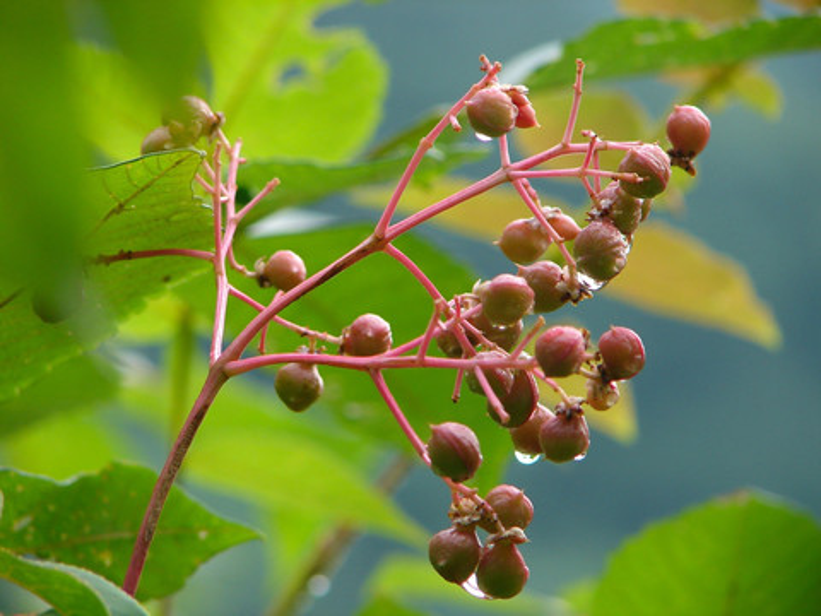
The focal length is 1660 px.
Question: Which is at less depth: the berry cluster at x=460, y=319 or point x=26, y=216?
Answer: point x=26, y=216

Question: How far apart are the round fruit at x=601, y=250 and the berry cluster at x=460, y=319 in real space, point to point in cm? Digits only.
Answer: 2.1

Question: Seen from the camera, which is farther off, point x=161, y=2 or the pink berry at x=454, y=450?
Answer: pink berry at x=454, y=450

